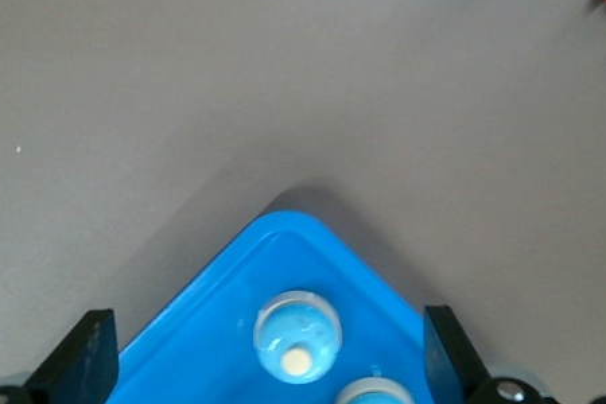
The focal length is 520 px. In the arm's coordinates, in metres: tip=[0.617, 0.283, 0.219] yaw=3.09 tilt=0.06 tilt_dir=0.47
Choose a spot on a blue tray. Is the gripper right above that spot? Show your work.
Blue tray: pixel (195, 388)
Going straight down, the gripper lands at: (302, 165)
Offset right in the image ≈ -0.087 m
Offset up in the image ≈ -0.180 m
Image right, in the arm's axes = (cos(yaw), sin(yaw)) = (cos(3.09), sin(3.09)) = (-0.999, 0.052)
Image up, in the arm's axes = (-sin(yaw), cos(yaw)) = (-0.052, -0.999)
Move = offset right * image right + offset up * image up = -0.087 * (-0.999, 0.052) + (-0.180) * (-0.052, -0.999) = (0.096, 0.175) m
New position = tip + move = (0.617, 0.283) + (0.096, 0.175) = (0.713, 0.458) m
Length of the move = sqrt(0.096^2 + 0.175^2) = 0.200 m
Lined up (within 0.02 m)? 0.200 >= 0.02, so no
